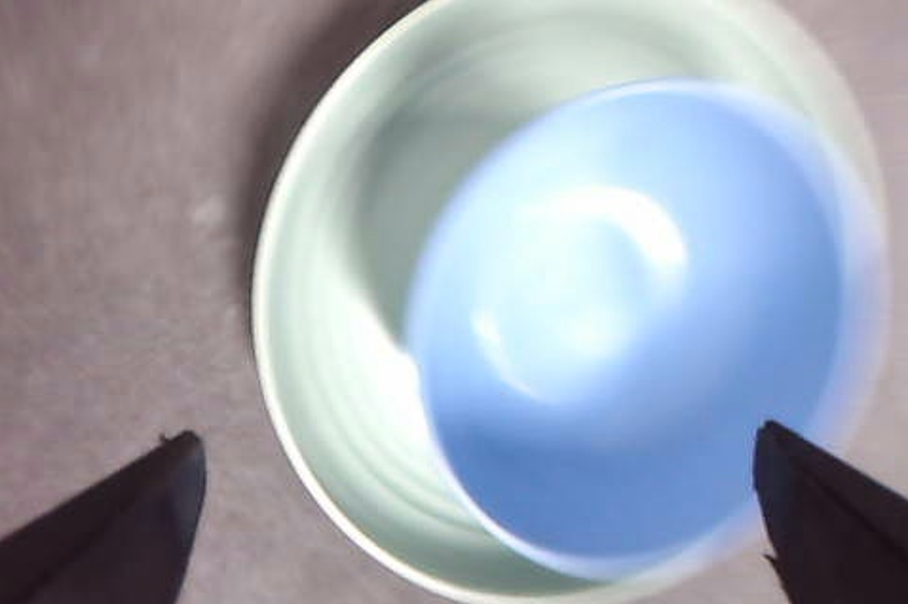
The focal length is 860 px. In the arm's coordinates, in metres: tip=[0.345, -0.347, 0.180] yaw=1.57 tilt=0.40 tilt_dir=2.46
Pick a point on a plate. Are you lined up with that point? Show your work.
Plate: pixel (344, 232)
Where the gripper would land: (365, 315)
Offset right in the picture ≈ -0.007 m
Offset up in the picture ≈ 0.026 m
Picture right, in the arm's axes = (cos(yaw), sin(yaw)) = (cos(1.57), sin(1.57)) = (0.001, 1.000)
Picture up, in the arm's axes = (-sin(yaw), cos(yaw)) = (-1.000, 0.001)
Move = offset right × picture right + offset up × picture up = -0.007 × (0.001, 1.000) + 0.026 × (-1.000, 0.001) = (-0.026, -0.007) m
New position = tip + move = (0.345, -0.347) + (-0.026, -0.007) = (0.319, -0.354) m
Length of the move = √((-0.026)² + (-0.007)²) = 0.027 m
Lined up (within 0.02 m)? 0.027 ≥ 0.02, so no
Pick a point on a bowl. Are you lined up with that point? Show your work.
Bowl: pixel (624, 318)
Where the gripper would land: (365, 315)
Offset right in the picture ≈ 0.088 m
Offset up in the picture ≈ -0.005 m
Picture right, in the arm's axes = (cos(yaw), sin(yaw)) = (cos(1.57), sin(1.57)) = (0.001, 1.000)
Picture up, in the arm's axes = (-sin(yaw), cos(yaw)) = (-1.000, 0.001)
Move = offset right × picture right + offset up × picture up = 0.088 × (0.001, 1.000) + (-0.005) × (-1.000, 0.001) = (0.005, 0.088) m
New position = tip + move = (0.345, -0.347) + (0.005, 0.088) = (0.350, -0.259) m
Length of the move = √(0.005² + 0.088²) = 0.088 m
Lined up (within 0.02 m)? 0.088 ≥ 0.02, so no
